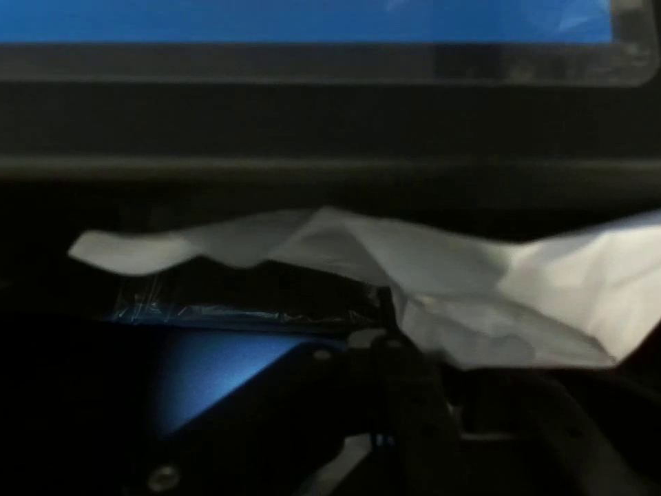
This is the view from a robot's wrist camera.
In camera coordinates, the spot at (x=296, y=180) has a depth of eighty-seven millimetres.
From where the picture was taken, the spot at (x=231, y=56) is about eighty-eight millimetres away.
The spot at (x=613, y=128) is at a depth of eighty-one millimetres.
